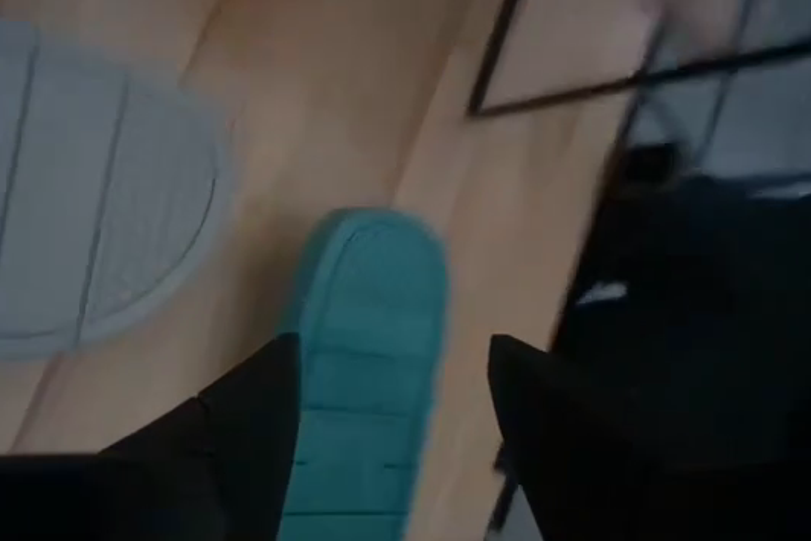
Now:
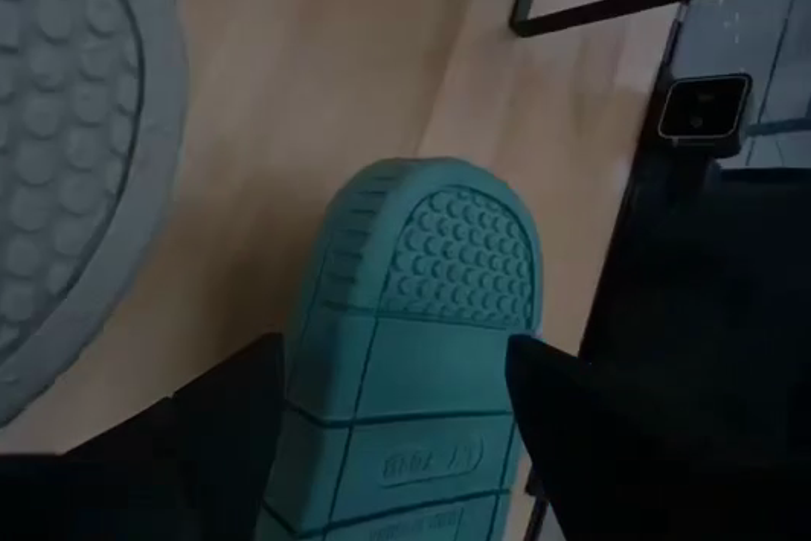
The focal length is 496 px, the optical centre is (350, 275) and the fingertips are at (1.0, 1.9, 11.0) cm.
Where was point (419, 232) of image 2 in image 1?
[353, 253]
